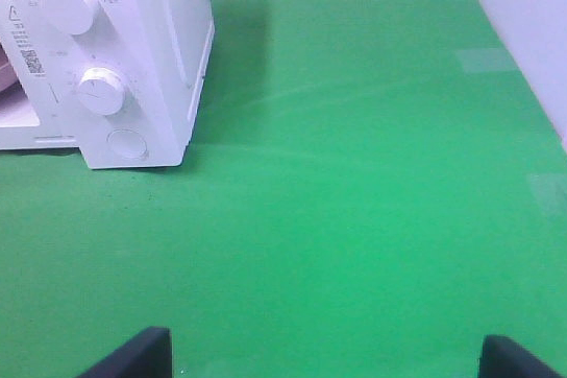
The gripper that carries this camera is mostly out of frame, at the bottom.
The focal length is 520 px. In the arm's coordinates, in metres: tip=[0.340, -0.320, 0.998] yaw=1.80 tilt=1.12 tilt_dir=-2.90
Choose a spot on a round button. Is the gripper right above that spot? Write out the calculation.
Round button: pixel (102, 91)
Going straight down, the gripper lands: below the picture
Offset right in the picture ≈ -0.186 m
Offset up in the picture ≈ 0.322 m
Picture right, in the arm's axes = (cos(yaw), sin(yaw)) = (cos(1.80), sin(1.80)) = (-0.227, 0.974)
Picture up, in the arm's axes = (-sin(yaw), cos(yaw)) = (-0.974, -0.227)
Move = offset right × picture right + offset up × picture up = -0.186 × (-0.227, 0.974) + 0.322 × (-0.974, -0.227) = (-0.271, -0.254) m
New position = tip + move = (0.340, -0.320) + (-0.271, -0.254) = (0.069, -0.574) m
Length of the move = √((-0.271)² + (-0.254)²) = 0.371 m
Lined up (within 0.02 m)? 0.371 ≥ 0.02, so no
